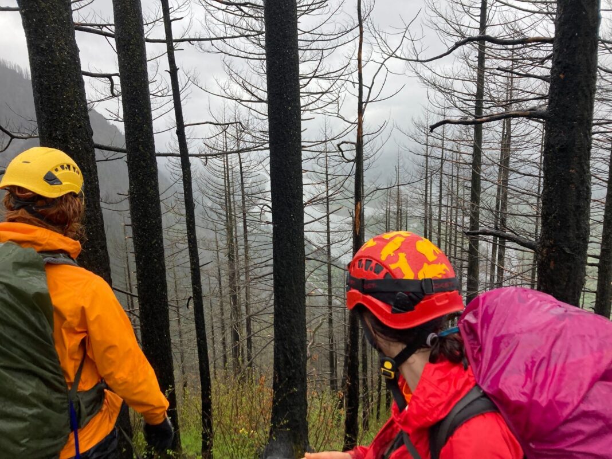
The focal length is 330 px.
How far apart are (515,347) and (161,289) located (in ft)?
15.4

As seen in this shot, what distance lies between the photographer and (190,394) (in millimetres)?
11305

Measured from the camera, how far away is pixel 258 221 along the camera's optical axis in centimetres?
999

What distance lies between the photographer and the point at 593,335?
987mm

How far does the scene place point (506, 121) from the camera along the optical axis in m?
13.5

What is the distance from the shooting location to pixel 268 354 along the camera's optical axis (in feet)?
96.3

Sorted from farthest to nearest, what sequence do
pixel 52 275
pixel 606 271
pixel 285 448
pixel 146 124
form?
1. pixel 606 271
2. pixel 146 124
3. pixel 285 448
4. pixel 52 275

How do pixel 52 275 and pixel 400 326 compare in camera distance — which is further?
pixel 52 275

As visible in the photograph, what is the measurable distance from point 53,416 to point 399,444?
1.60m

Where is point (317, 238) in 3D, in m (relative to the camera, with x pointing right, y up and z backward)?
(0.57, -0.44, -15.99)

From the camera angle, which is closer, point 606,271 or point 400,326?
point 400,326

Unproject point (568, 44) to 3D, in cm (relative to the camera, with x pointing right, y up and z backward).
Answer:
(205, 144, -259)

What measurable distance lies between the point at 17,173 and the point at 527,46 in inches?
230

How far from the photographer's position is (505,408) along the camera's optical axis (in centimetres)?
94

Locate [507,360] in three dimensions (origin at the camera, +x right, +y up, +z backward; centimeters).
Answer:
(61, -40, -101)

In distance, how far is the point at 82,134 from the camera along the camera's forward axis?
3002mm

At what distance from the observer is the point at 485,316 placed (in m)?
1.20

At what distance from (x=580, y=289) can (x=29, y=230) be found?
3.76 metres

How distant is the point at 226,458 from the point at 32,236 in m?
4.84

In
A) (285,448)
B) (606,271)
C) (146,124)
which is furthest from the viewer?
(606,271)

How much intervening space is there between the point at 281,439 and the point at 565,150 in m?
4.06

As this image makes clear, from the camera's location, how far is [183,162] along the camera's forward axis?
23.6 feet

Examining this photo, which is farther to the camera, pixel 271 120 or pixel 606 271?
pixel 606 271
